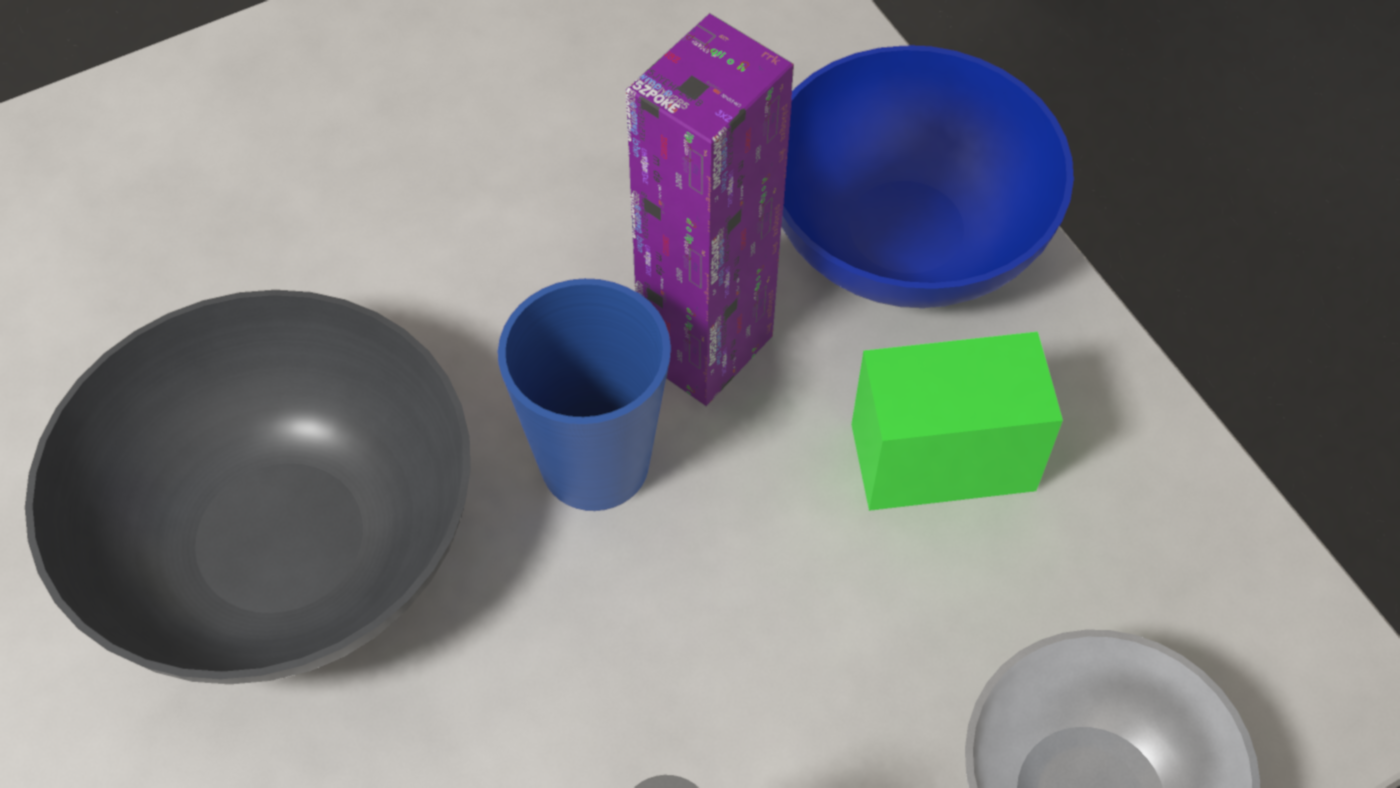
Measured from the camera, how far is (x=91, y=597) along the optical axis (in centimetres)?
68.0

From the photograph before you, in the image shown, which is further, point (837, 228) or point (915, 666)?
point (837, 228)

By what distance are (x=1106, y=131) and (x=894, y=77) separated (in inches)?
46.30

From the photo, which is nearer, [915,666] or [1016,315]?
[915,666]

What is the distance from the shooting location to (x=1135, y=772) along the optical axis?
26.76 inches

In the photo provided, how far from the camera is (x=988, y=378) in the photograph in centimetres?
70.6

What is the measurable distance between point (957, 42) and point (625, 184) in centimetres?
124.9

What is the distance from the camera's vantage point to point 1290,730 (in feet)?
2.275

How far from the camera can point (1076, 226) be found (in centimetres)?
186.2

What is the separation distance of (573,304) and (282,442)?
15.2cm

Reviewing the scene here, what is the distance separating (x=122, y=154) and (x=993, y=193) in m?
0.424

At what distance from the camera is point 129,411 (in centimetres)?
72.5

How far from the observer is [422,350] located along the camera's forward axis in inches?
27.99

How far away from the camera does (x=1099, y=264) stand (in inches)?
72.28

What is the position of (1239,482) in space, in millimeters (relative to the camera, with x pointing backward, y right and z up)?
(-752, 236, -39)

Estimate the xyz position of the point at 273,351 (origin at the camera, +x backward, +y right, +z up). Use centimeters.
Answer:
(-74.3, -18.4, 1.8)

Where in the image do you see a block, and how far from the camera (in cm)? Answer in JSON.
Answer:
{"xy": [954, 420], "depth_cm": 69.5}

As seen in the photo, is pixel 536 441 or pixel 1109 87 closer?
pixel 536 441
